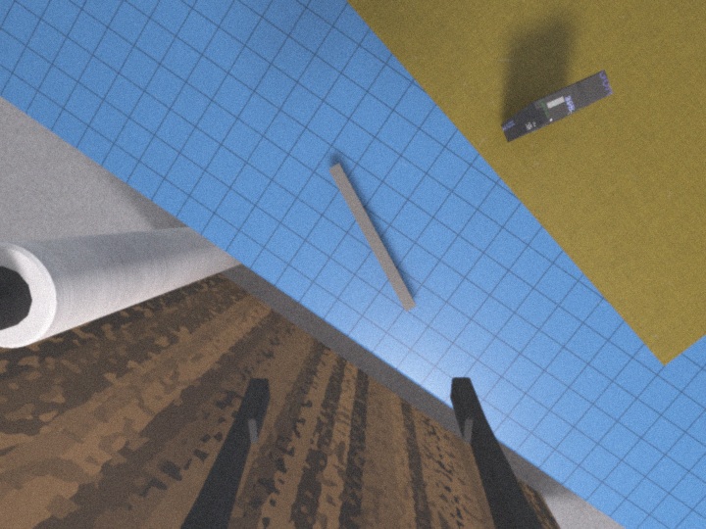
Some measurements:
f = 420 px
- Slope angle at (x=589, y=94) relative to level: 0 degrees
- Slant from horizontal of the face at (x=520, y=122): 90 degrees
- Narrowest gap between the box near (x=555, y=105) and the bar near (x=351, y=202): 4.8in
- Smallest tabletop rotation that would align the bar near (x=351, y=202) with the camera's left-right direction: 61 degrees
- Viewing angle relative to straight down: 8 degrees
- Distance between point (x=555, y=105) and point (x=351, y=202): 6.0in
